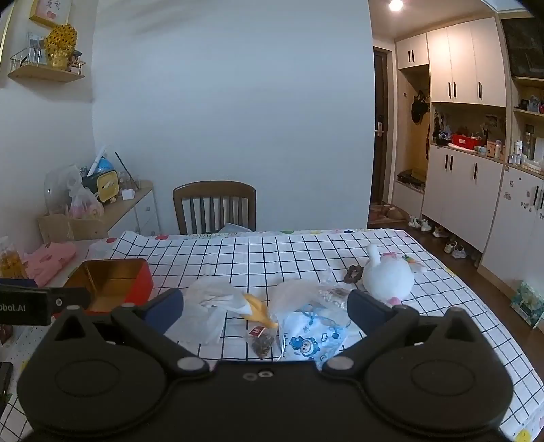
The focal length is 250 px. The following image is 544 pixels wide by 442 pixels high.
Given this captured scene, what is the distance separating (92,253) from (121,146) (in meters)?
0.836

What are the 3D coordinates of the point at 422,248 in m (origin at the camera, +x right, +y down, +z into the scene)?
(0.456, 0.049, 0.643)

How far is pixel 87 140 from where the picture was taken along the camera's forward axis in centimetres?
107.7

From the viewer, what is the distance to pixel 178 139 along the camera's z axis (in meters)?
1.235

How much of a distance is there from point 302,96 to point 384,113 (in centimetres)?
219.6

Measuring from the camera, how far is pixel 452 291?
0.454 m

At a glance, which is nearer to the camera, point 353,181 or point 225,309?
point 225,309

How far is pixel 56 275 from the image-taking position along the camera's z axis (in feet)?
1.724

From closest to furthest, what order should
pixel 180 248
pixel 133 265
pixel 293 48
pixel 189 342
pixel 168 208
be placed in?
pixel 189 342
pixel 133 265
pixel 180 248
pixel 293 48
pixel 168 208

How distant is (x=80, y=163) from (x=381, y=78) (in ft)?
10.852

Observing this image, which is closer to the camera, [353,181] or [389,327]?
[389,327]

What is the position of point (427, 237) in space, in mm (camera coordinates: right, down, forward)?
(1720, 54, 2318)

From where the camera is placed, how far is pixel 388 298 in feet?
1.403

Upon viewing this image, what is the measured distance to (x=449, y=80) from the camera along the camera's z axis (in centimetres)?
162.1

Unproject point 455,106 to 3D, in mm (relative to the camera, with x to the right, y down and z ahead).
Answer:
(1909, -1269, 1800)

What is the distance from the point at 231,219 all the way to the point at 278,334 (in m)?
1.009

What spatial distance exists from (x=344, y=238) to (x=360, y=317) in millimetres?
635

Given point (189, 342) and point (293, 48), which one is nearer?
point (189, 342)

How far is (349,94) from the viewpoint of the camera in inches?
48.16

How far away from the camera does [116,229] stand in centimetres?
83.6

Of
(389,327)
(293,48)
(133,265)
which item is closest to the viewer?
(389,327)

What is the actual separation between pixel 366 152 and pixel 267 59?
0.775 m

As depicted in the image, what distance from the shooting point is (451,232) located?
2.150m
